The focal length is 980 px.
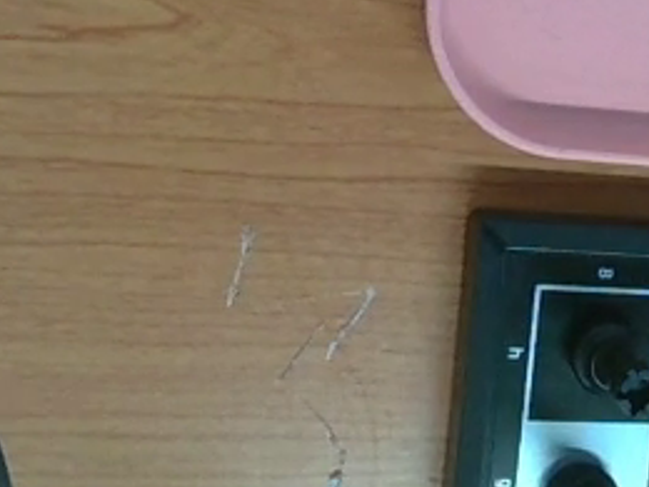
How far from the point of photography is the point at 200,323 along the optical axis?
24.0 centimetres

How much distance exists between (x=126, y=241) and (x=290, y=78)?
0.054 meters

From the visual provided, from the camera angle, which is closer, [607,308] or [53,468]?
[607,308]

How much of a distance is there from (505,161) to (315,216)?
0.047 meters

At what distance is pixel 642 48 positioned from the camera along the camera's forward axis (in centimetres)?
22.7

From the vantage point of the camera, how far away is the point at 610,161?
8.63 inches

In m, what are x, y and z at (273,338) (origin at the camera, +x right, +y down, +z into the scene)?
(-0.011, 0.022, 0.241)

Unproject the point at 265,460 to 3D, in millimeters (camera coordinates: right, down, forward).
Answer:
(-13, 52, 247)

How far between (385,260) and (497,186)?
0.033 m

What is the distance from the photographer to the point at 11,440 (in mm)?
244

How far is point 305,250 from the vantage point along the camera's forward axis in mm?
237

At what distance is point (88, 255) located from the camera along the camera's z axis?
0.236 meters

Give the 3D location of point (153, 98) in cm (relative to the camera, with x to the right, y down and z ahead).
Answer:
(-3.9, -3.4, 22.8)

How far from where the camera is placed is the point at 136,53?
22.6cm

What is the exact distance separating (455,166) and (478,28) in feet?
0.109

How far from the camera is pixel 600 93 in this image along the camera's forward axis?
22.8 centimetres

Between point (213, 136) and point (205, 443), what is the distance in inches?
2.92

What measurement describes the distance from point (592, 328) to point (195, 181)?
98 millimetres

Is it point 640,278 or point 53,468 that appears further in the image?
point 53,468

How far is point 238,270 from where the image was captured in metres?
0.237
